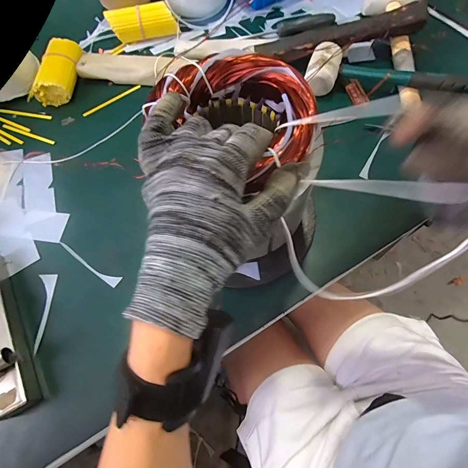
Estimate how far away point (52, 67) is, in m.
0.476
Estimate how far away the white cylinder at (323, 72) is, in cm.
45.5
